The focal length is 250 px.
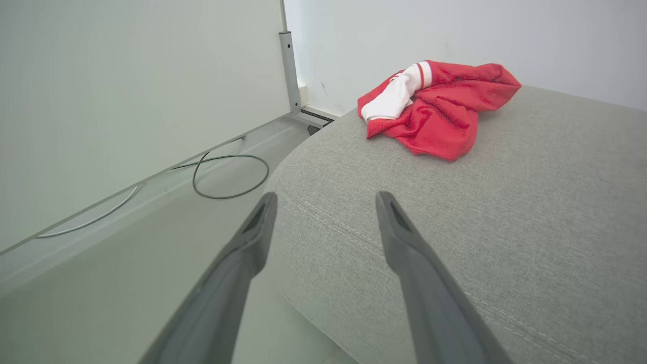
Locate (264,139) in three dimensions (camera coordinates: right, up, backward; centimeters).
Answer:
(-26.2, 23.6, -108.1)

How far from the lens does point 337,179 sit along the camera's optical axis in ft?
0.944

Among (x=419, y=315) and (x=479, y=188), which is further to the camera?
(x=479, y=188)

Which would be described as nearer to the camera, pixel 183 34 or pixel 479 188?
pixel 479 188

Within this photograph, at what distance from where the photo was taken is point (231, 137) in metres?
0.880

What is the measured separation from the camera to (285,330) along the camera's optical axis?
44.9 centimetres

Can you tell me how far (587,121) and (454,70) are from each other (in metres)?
0.188

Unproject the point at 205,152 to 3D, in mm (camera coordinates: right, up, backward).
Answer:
(-400, 138, -831)

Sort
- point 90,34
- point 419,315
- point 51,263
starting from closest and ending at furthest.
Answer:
point 419,315 < point 90,34 < point 51,263

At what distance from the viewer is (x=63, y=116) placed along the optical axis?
522 millimetres

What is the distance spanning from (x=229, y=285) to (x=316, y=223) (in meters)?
0.202

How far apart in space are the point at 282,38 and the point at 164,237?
771 mm

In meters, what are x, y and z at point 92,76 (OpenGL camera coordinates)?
(-0.530, 0.268, -0.534)

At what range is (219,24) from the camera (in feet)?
2.292

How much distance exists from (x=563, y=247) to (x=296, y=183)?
26.1 centimetres

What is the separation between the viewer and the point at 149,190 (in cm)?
78.7

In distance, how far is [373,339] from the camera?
263mm

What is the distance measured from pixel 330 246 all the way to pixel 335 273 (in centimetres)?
2.9

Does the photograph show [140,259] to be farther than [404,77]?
Yes

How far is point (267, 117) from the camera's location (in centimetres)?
96.8

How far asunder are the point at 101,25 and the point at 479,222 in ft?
2.630

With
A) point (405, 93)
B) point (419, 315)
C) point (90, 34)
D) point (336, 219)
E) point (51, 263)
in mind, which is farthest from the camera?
point (51, 263)

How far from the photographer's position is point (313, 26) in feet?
2.922
